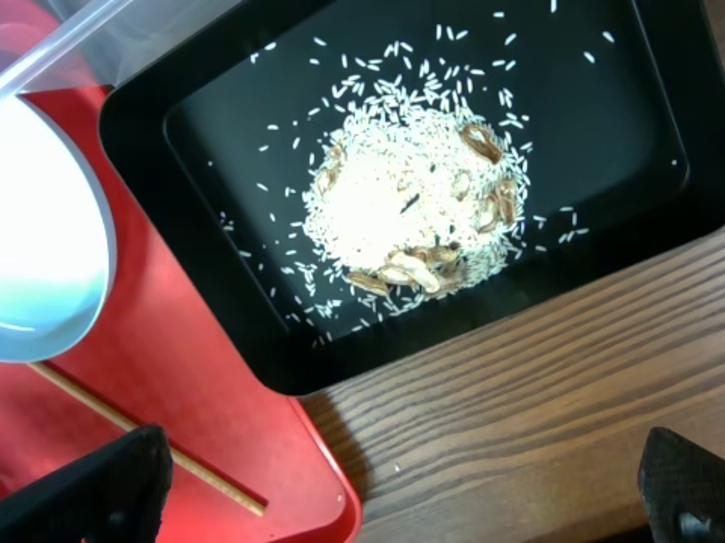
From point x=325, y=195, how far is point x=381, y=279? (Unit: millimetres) 58 mm or so.
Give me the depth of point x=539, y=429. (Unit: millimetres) 310 mm or so.
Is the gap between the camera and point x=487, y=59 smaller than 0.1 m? No
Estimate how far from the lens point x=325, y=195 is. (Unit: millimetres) Close to 279 mm.
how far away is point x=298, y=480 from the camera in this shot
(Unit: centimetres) 36.1 cm from the camera.
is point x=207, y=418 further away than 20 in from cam No
